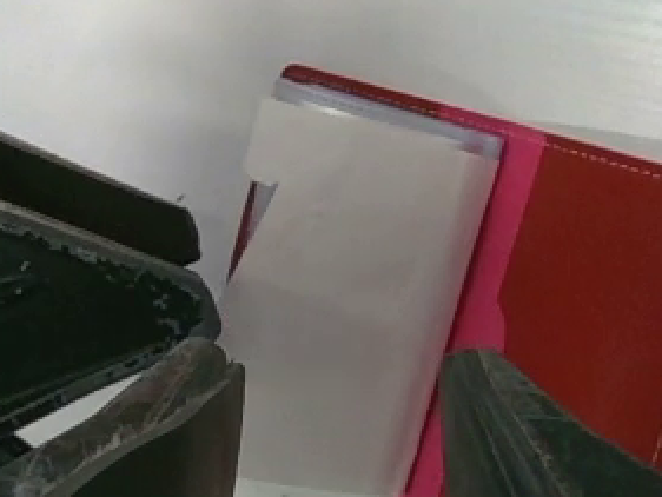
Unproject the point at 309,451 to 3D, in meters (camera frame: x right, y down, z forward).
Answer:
(-0.005, 0.051, 0.257)

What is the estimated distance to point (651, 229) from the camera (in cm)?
21.2

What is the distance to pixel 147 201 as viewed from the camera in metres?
0.27

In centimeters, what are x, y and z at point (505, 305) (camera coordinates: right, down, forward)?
(4.2, 1.4, 24.3)

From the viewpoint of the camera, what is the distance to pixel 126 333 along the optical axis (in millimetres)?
197

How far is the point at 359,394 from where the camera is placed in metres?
0.26

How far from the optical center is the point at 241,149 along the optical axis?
322mm

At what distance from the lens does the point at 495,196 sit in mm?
249

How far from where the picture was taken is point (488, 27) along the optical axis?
26.2 centimetres

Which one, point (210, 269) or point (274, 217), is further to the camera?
point (210, 269)

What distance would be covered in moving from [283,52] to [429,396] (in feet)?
0.39

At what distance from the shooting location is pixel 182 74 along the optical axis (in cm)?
34.4

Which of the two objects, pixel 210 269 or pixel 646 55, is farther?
pixel 210 269

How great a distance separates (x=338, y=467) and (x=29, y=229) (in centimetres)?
10.8

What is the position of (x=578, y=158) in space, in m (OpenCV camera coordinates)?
(0.056, -0.020, 0.229)

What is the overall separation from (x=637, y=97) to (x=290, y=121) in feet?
0.27

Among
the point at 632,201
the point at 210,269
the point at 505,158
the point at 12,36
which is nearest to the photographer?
the point at 632,201

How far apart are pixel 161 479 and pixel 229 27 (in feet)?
0.81

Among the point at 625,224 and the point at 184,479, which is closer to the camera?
the point at 184,479

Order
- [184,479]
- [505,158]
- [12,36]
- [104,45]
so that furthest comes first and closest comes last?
[12,36] → [104,45] → [505,158] → [184,479]

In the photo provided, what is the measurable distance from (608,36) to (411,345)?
88 mm

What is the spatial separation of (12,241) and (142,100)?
0.578 ft

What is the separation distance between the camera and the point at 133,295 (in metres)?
0.20
